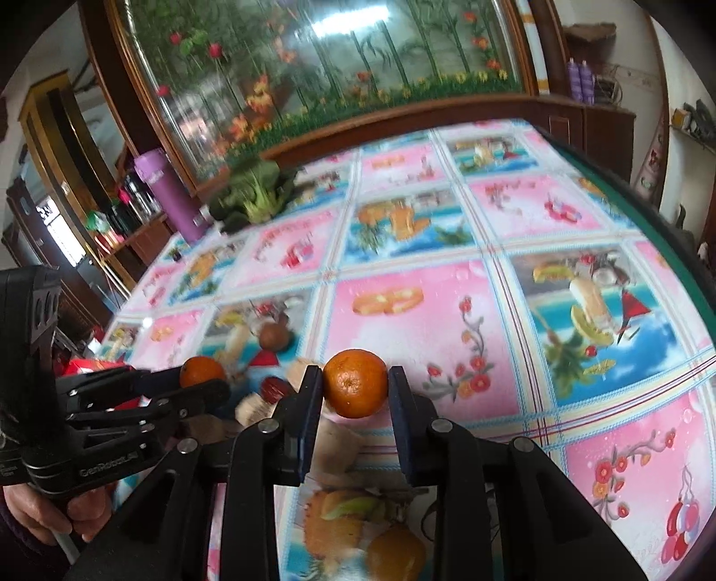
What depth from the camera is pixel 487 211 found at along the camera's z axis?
247 millimetres

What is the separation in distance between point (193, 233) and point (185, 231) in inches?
0.68

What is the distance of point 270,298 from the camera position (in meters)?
0.258

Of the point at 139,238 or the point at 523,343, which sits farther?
the point at 139,238

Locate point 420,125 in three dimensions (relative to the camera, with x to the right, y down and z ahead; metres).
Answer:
(0.281, -0.751, 0.975)

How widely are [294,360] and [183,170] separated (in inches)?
59.74

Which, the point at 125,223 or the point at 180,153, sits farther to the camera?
the point at 125,223

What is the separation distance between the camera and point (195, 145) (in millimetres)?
1130

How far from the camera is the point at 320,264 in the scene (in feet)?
0.881

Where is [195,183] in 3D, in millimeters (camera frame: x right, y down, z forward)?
(-886, -663, 1250)

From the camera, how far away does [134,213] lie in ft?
4.225

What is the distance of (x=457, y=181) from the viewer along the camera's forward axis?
309 millimetres

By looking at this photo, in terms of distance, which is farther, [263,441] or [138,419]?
[138,419]

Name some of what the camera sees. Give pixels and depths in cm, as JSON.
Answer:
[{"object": "pale chunks", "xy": [251, 407], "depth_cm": 15.4}]

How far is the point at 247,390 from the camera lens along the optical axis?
0.190 m

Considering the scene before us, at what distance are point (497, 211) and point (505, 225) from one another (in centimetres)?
2.8

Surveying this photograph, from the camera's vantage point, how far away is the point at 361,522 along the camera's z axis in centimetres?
10.6

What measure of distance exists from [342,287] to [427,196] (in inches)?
6.42
